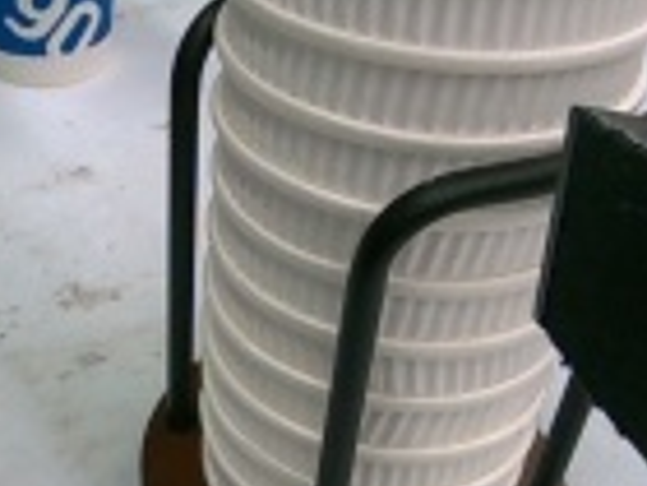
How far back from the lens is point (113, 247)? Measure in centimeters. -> 34.7 cm
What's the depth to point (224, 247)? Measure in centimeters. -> 20.9 cm
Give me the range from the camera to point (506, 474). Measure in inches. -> 9.1 in
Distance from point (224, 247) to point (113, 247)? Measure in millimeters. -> 147 mm
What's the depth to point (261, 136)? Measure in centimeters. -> 18.2 cm
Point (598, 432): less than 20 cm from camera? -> nope
